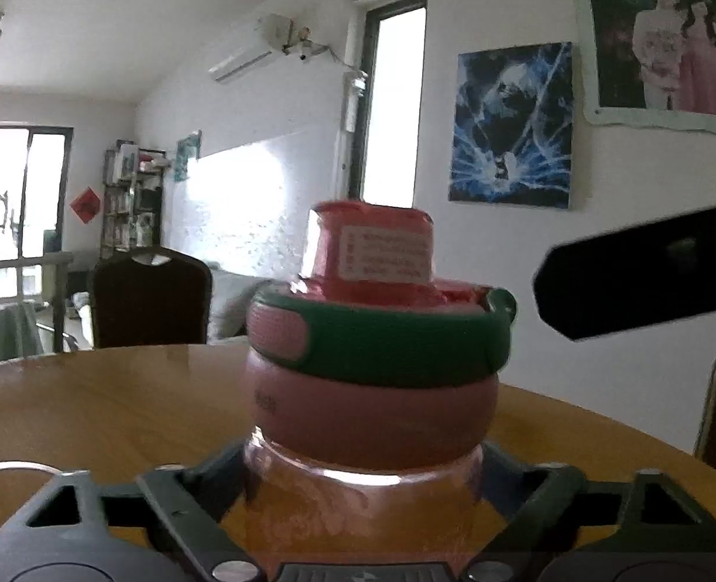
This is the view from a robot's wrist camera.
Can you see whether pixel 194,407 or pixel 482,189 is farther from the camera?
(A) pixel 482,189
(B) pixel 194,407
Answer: (A)
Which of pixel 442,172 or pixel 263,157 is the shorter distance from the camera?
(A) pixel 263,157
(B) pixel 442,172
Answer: (B)
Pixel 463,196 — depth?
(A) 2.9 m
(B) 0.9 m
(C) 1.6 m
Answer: (C)
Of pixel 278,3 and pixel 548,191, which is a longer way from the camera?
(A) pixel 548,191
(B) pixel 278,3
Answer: (B)
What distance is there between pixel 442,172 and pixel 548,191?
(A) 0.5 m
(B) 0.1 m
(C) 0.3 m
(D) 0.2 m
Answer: (A)
